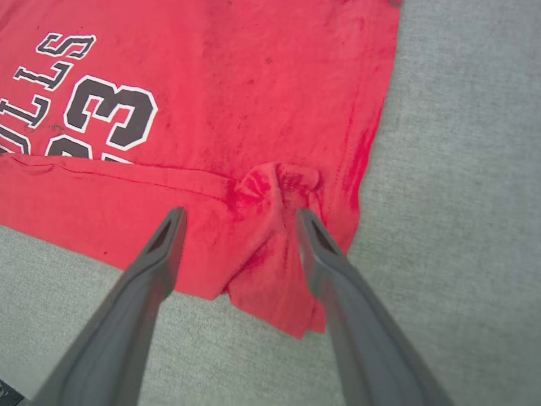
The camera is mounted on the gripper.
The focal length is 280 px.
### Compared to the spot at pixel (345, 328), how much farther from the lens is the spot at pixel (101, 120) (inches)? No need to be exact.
5

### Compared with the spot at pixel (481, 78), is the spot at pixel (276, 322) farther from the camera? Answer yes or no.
No.

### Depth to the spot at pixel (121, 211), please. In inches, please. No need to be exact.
7

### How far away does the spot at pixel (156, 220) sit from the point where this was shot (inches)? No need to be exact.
6

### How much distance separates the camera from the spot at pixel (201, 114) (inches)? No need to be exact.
7

